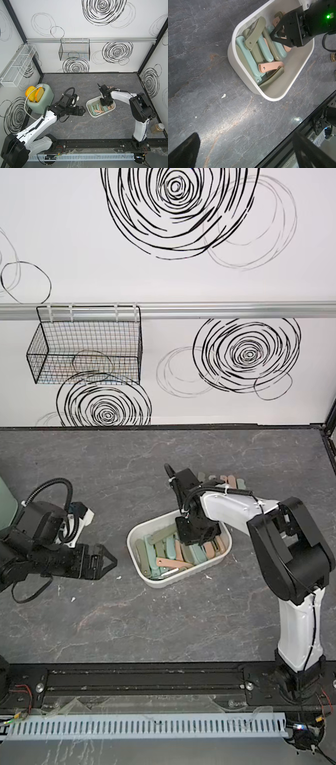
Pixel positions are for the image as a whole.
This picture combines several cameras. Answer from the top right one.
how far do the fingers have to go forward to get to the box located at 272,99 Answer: Approx. 0.098 meters.
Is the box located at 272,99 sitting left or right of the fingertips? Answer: Right.
